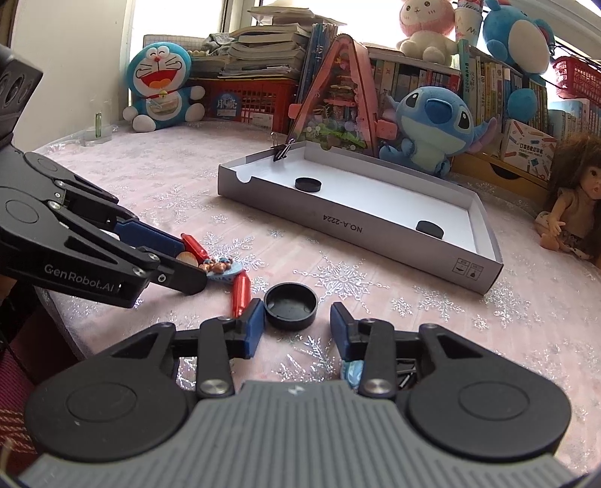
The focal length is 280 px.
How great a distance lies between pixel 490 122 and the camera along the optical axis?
1.357 feet

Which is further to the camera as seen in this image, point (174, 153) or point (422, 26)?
point (422, 26)

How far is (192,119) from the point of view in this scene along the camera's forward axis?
662 millimetres

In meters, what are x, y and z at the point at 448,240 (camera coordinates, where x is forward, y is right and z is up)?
(0.289, 0.175, -0.002)

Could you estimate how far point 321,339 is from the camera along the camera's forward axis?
0.526ft

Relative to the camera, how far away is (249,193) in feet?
0.937

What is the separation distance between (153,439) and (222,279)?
0.152 meters

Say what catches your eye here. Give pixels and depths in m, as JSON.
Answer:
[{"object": "black cap", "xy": [291, 306], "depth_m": 0.162}, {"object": "box", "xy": [361, 229], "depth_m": 0.244}]

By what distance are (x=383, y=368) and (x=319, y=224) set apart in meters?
0.203

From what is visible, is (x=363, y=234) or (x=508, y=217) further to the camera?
(x=508, y=217)

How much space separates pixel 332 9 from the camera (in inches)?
25.36

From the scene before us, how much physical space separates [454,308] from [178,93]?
74.9 cm

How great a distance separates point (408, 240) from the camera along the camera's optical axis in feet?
0.744

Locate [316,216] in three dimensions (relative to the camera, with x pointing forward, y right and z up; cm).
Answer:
(26.0, 1.8, 2.1)

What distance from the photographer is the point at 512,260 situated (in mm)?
272

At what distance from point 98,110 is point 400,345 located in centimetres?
77.1

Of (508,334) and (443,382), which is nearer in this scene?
(443,382)

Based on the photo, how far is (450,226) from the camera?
325 millimetres
